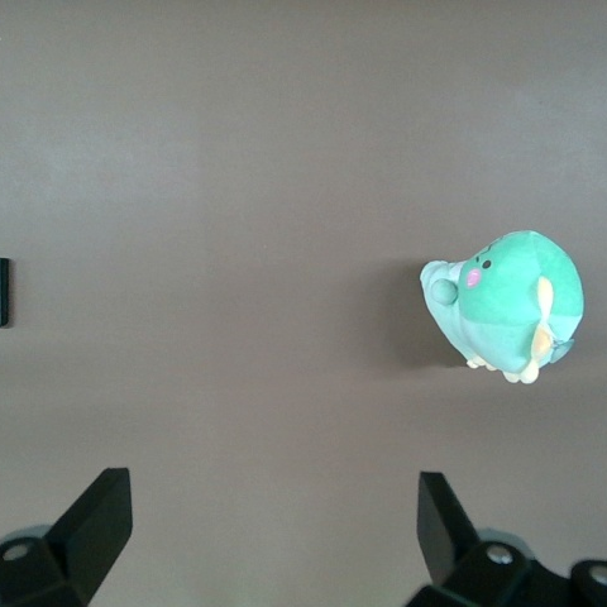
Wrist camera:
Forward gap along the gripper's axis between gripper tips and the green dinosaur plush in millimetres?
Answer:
244 mm.
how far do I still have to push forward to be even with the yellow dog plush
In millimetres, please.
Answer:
This image doesn't seem to have a yellow dog plush in it.
